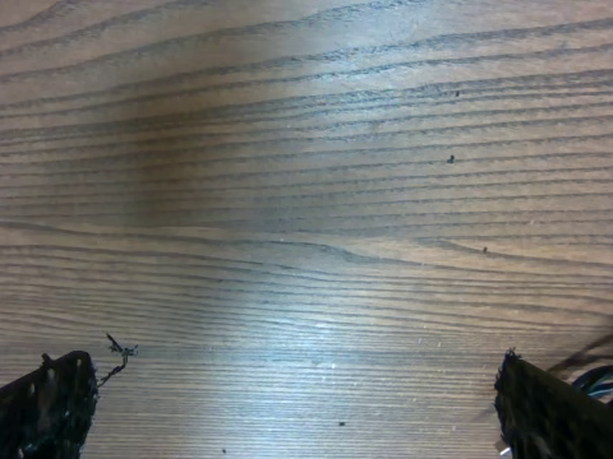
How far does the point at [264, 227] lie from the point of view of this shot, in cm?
21.6 cm
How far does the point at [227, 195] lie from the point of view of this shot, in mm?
209 mm
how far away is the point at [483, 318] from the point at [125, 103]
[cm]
22.5 cm
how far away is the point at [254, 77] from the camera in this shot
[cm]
19.0 cm
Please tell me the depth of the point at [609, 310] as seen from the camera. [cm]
24.9 cm
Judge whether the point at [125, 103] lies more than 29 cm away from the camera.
No
